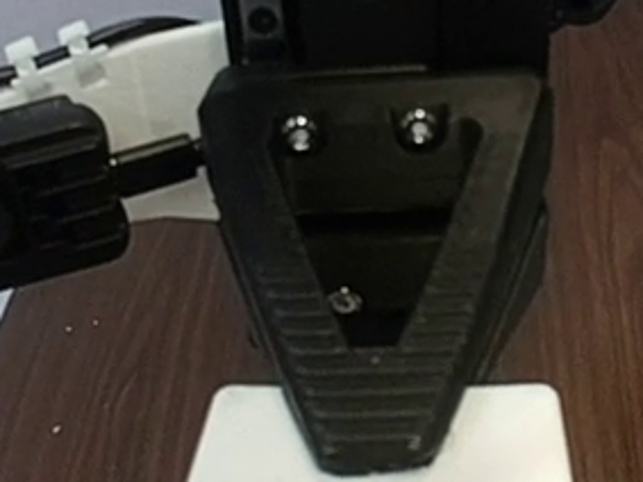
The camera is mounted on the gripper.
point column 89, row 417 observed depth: 57 centimetres
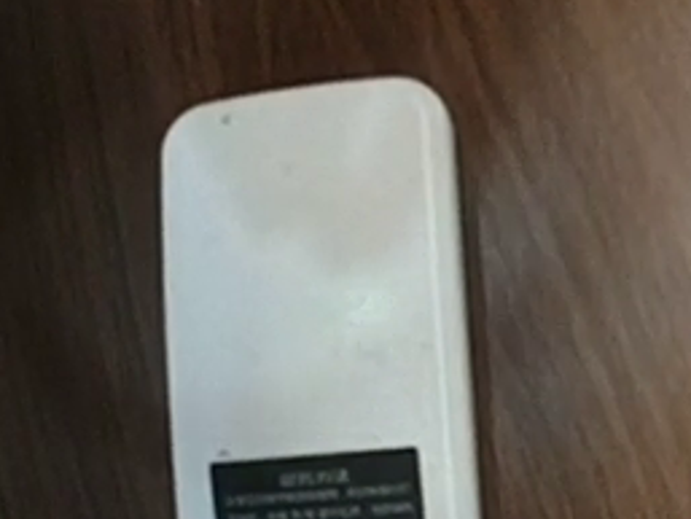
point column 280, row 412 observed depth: 15 centimetres
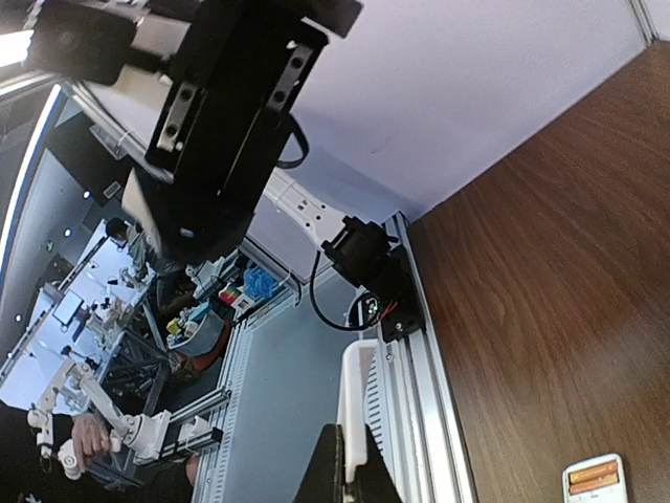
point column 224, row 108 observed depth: 16 centimetres
